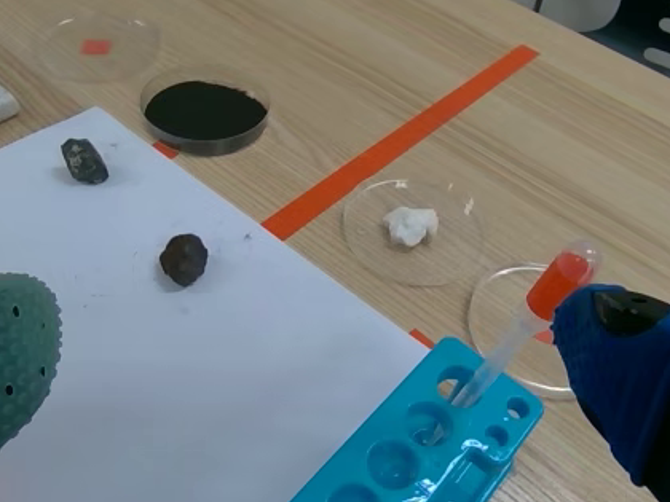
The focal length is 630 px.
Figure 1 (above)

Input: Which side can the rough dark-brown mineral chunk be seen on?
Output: left
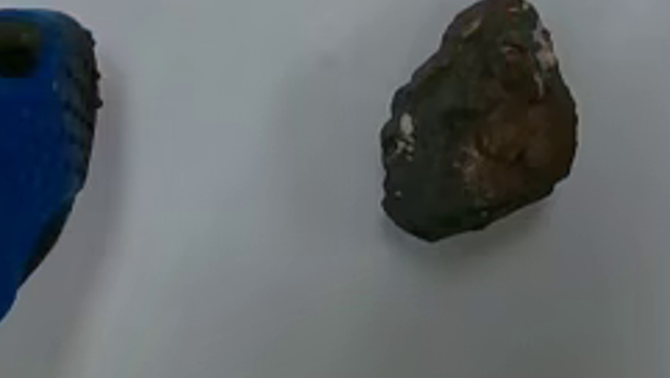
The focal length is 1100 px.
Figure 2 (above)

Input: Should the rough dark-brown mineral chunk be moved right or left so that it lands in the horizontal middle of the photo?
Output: left
